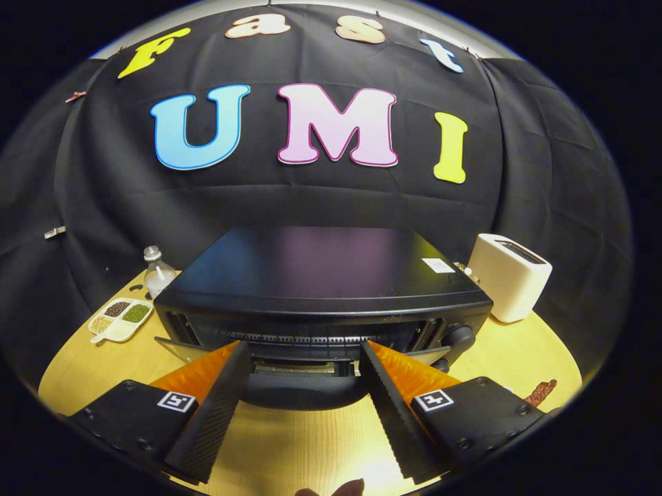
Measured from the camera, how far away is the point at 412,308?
167 mm

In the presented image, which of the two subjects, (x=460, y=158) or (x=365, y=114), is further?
(x=460, y=158)

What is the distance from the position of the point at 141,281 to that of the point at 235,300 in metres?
0.53

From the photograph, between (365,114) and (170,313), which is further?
(365,114)

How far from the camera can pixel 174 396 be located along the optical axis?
5.3 cm

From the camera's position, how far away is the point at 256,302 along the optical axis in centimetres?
16.7

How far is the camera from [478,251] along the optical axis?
18.56 inches

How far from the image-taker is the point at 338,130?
56.0 cm

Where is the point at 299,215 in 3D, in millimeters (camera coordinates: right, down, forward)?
(-89, -108, 638)

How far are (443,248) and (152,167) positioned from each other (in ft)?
3.39

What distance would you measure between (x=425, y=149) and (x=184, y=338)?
2.610 feet

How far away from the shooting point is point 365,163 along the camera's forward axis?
60.9cm

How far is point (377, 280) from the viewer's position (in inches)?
8.14

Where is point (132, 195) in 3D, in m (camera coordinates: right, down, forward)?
(-0.612, -0.204, 0.482)

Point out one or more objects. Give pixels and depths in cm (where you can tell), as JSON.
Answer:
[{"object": "small white label", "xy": [437, 265], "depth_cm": 24.0}, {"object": "white toaster", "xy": [508, 275]}, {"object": "square black-and-white marker", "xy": [176, 401], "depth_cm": 5.1}, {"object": "worktop", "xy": [298, 441]}, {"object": "black toaster oven", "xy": [318, 290], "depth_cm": 18.8}]

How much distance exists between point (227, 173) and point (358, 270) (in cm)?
52.6

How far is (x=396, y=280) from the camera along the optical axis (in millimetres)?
208

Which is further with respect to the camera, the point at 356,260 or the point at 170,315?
the point at 356,260
